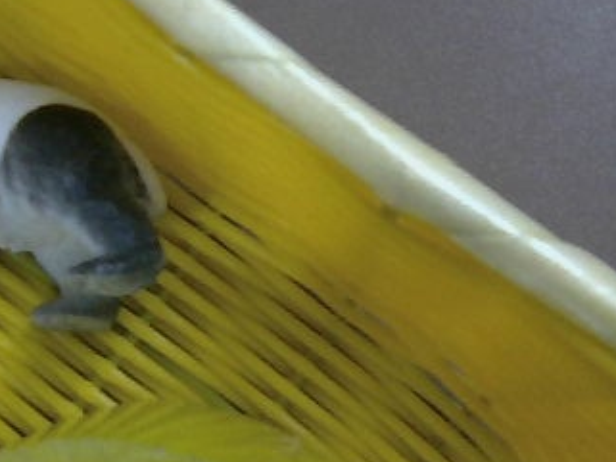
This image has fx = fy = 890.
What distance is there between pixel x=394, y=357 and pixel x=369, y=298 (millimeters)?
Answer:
approximately 18mm
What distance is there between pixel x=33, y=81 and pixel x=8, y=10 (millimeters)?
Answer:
approximately 23mm
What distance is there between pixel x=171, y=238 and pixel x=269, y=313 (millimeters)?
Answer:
approximately 26mm
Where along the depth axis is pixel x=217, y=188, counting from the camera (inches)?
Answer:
approximately 7.0in
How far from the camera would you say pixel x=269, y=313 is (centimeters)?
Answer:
approximately 18.6cm
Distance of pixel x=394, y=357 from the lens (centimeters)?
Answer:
approximately 18.3cm
